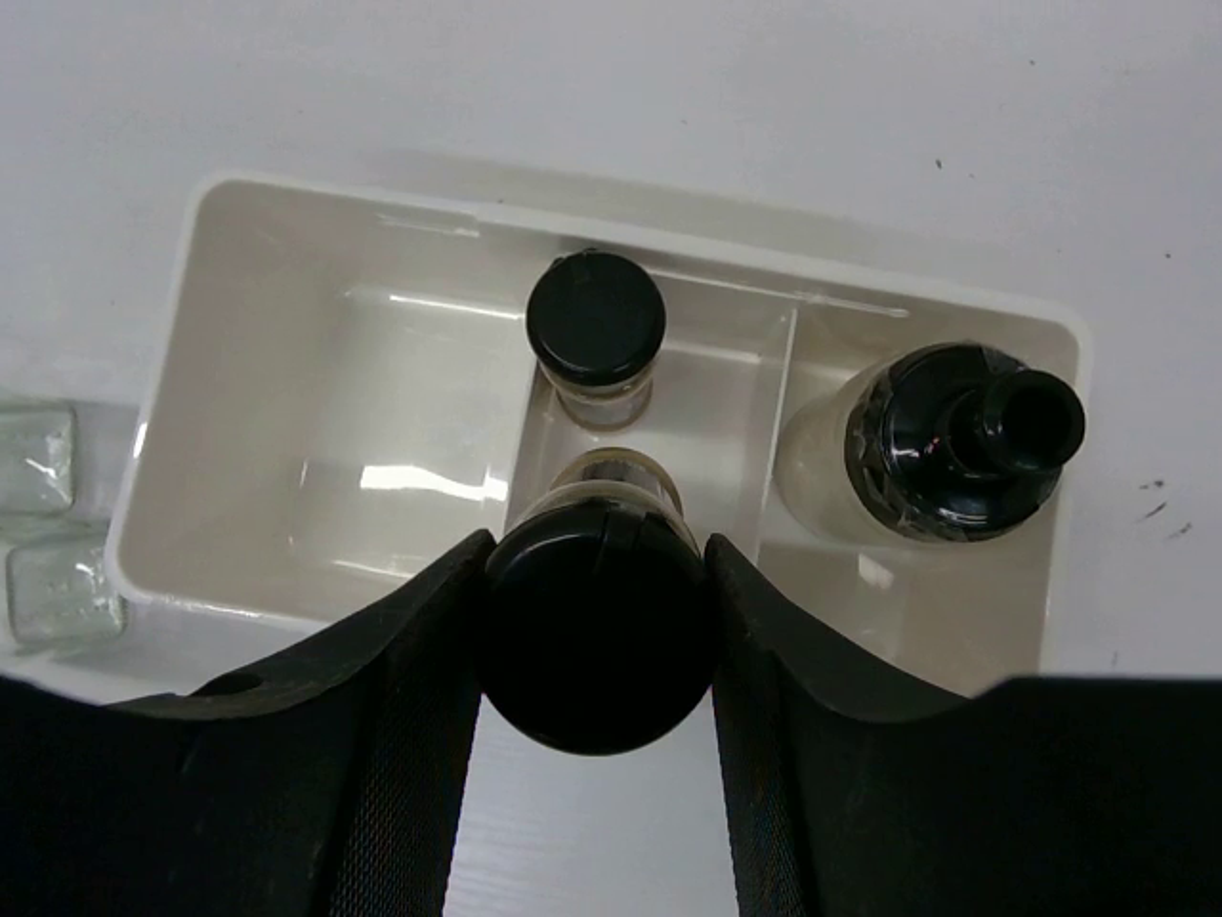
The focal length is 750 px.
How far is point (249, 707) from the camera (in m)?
0.062
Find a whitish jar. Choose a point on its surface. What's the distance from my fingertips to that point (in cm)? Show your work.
Where the fingertips would meet: at (598, 549), depth ≈ 14.9 cm
Whitish jar: at (955, 449), depth ≈ 19.6 cm
Ahead = object depth − fingertip depth = 19.6 − 14.9 = 4.7 cm
Right of the fingertips ≈ 9.2 cm
Down from the fingertips ≈ -2.0 cm
Total distance = √(ahead² + right² + down²) = √(4.7² + 9.2² + (-2.0)²) = 10.5 cm
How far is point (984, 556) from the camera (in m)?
0.264
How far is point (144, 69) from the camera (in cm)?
34.3
